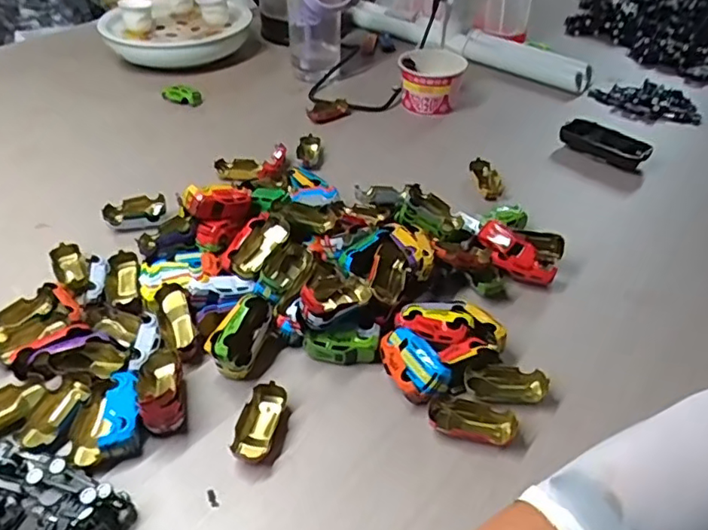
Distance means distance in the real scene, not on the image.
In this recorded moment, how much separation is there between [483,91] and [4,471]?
72.5 cm

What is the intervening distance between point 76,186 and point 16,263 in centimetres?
15.6

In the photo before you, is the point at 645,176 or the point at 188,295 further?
the point at 645,176

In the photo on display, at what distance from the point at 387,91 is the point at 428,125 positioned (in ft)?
0.40

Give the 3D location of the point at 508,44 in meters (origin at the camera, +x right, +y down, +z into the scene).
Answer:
(0.215, -0.307, 0.802)

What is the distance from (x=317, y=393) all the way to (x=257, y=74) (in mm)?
601

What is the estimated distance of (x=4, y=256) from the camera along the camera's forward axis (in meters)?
0.58

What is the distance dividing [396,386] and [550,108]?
48.1 cm

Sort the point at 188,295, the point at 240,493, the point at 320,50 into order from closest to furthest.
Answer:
the point at 240,493 < the point at 188,295 < the point at 320,50

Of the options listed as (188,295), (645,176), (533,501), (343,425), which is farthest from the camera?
(645,176)

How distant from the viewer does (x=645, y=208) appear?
68.3 centimetres

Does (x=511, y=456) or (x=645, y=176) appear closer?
(x=511, y=456)

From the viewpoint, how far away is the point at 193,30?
98.7cm

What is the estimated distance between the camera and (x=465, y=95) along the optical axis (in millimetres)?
815

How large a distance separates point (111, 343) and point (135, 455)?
0.10 m

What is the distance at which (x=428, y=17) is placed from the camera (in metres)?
0.98

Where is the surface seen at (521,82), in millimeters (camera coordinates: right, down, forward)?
(234, -255, 805)

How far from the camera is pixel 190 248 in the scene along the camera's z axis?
0.57 metres

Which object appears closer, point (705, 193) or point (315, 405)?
point (315, 405)

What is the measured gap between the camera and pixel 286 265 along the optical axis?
0.55 metres

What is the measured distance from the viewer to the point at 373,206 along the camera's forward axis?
611 mm

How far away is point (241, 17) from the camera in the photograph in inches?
38.68

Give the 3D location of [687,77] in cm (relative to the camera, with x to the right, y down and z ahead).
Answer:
(42.5, -23.9, 73.7)
